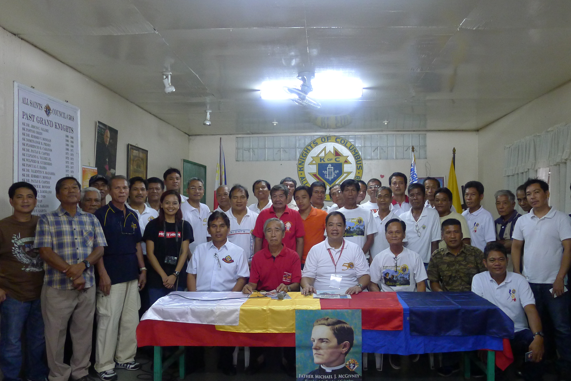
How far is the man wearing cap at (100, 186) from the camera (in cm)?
420.7
